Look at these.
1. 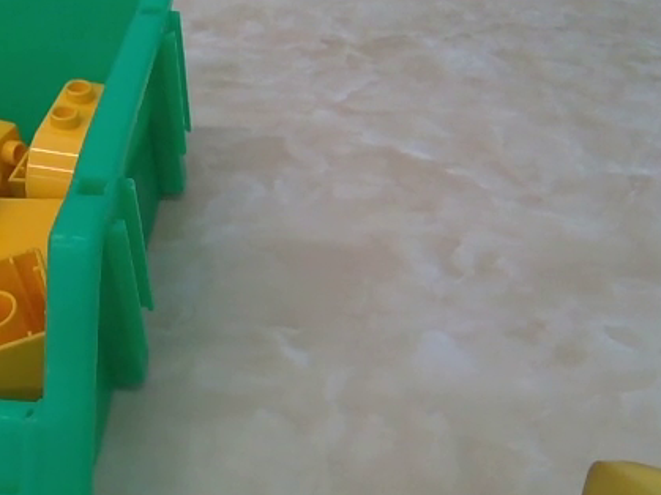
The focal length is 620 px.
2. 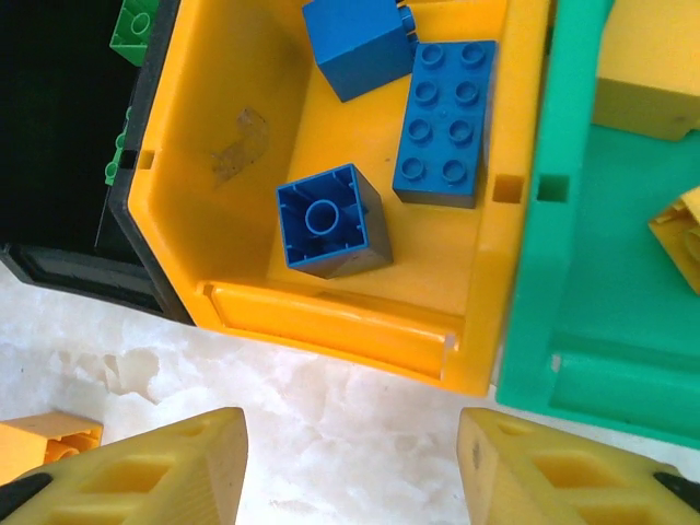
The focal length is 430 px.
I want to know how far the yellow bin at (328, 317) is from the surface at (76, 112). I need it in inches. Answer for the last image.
7.6 inches
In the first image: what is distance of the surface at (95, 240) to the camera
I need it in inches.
5.0 inches
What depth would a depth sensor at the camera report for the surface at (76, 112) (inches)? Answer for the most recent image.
9.1 inches
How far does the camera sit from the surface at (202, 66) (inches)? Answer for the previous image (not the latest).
12.8 inches
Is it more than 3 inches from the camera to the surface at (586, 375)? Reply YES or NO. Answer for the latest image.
YES
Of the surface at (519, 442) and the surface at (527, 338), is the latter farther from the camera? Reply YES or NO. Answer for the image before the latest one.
YES
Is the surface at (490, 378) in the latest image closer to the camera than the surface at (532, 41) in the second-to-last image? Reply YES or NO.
YES
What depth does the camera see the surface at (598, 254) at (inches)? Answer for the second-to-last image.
9.7 inches
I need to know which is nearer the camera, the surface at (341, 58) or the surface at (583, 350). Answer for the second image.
the surface at (583, 350)
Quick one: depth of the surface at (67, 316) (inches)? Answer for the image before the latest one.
5.0 inches
